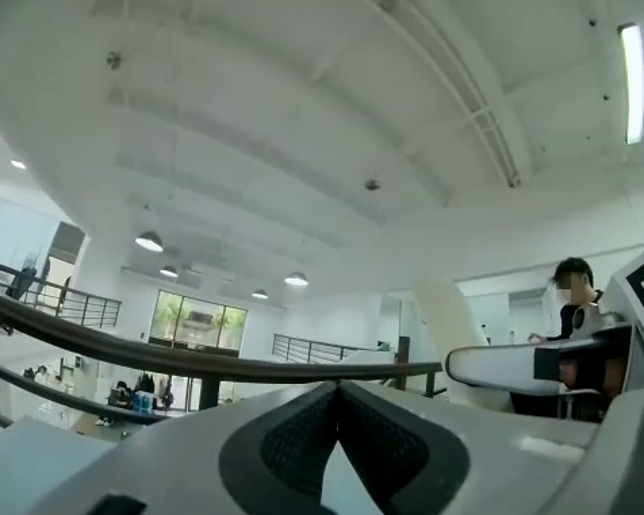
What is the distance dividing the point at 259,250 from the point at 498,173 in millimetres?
5663

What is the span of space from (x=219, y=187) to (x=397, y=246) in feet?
12.401

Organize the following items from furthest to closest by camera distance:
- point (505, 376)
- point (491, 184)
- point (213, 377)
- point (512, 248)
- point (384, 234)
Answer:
point (384, 234) → point (491, 184) → point (512, 248) → point (213, 377) → point (505, 376)

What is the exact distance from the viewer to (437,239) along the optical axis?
10.556 ft

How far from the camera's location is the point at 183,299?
19.605 ft

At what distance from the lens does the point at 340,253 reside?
5346 mm

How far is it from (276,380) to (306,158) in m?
3.309

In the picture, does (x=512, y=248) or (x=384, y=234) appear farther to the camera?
(x=384, y=234)

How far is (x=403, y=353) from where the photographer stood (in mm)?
3143

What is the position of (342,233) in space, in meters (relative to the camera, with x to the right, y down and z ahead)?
(0.502, -0.596, 4.924)

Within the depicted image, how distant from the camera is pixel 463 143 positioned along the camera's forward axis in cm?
220.1

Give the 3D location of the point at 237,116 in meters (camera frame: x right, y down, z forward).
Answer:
(-1.241, -2.046, 2.601)

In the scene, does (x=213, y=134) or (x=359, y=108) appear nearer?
(x=359, y=108)

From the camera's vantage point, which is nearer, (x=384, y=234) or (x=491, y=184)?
(x=491, y=184)

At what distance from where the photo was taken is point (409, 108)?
206.9cm

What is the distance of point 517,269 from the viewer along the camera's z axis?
2.076 metres

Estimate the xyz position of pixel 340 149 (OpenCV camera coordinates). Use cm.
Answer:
(25.6, -165.6, 294.3)

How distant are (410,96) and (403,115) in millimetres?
274

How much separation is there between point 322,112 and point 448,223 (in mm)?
2621

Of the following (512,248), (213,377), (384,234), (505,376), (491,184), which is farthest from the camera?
(384,234)

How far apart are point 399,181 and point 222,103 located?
2954 millimetres

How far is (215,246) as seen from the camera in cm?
572.5

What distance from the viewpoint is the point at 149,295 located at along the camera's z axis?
18.190 ft
